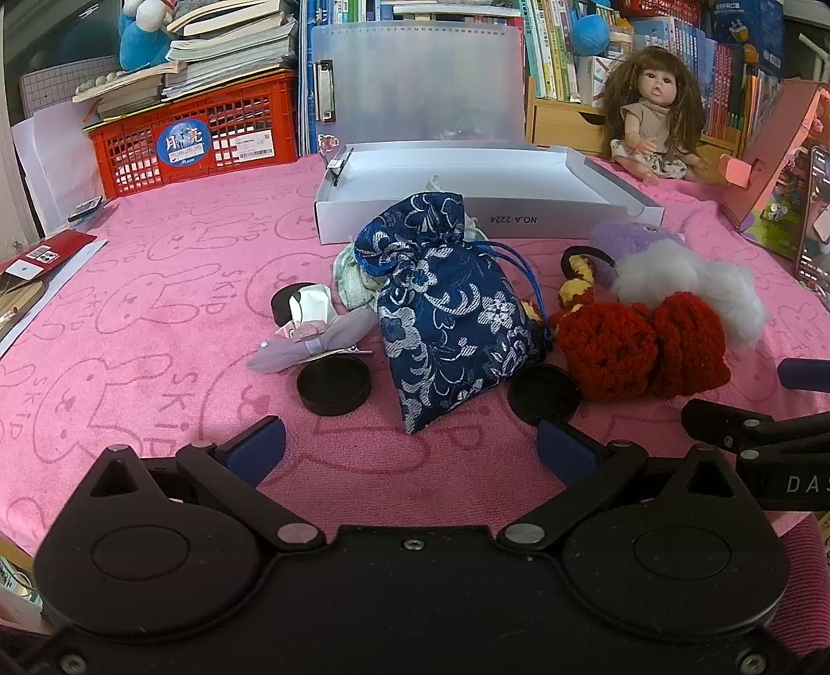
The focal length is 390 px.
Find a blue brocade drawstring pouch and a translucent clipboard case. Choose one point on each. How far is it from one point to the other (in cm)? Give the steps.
Blue brocade drawstring pouch: pixel (452, 312), depth ≈ 15.6 cm
Translucent clipboard case: pixel (420, 83), depth ≈ 49.4 cm
Gap across the image ≈ 35.5 cm
Depth gap = 49.4 - 15.6 = 33.8 cm
Total distance = sqrt(gap across the image^2 + depth gap^2) = sqrt(35.5^2 + 33.8^2) = 49.0 cm
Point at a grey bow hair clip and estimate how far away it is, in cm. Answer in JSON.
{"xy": [312, 346], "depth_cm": 17.4}
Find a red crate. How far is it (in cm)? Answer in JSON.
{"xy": [197, 135], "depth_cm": 48.2}
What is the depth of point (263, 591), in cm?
4.4
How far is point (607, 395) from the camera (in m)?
0.15
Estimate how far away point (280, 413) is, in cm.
16.2
